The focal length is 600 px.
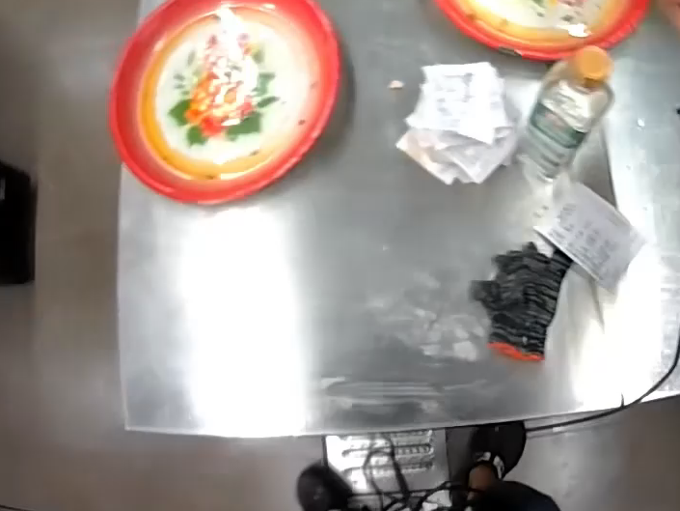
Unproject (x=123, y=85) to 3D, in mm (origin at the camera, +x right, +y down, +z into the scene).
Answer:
(-296, -215, 733)

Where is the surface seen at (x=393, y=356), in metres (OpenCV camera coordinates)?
(0.058, 0.114, 0.665)

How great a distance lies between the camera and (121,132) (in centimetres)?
74.2

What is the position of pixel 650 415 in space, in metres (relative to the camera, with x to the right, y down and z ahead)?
(0.861, 0.483, 1.489)

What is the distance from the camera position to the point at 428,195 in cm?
69.1

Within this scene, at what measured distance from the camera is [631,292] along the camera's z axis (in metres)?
0.629

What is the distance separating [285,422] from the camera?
2.211ft

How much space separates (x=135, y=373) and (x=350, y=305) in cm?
29.4

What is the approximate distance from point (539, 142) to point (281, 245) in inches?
12.63

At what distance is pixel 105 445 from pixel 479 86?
1.480 metres

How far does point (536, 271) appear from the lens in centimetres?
64.2

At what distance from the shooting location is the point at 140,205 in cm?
74.8

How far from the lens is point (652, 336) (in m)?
0.623

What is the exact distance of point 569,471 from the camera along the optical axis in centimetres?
147.7

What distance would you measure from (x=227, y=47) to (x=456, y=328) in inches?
18.08

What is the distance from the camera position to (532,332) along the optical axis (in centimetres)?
63.8
